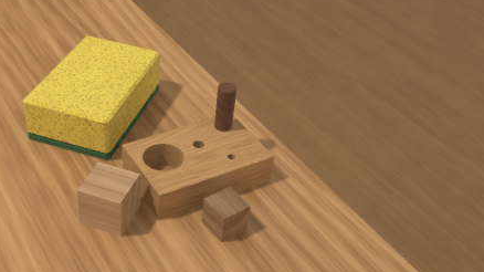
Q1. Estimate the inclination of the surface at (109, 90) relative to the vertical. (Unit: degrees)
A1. 90 degrees.

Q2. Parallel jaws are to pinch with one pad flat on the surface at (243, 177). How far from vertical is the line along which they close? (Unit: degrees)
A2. 90 degrees.

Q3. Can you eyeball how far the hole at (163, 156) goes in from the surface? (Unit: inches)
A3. 0.8 inches.

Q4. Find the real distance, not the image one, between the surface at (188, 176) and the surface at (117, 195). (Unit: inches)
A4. 2.2 inches.

